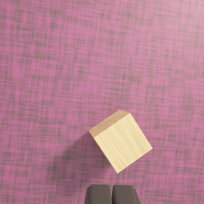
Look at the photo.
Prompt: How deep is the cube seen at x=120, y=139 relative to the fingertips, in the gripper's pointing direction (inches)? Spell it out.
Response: Eight inches

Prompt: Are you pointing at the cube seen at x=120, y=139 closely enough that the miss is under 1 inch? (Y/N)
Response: N

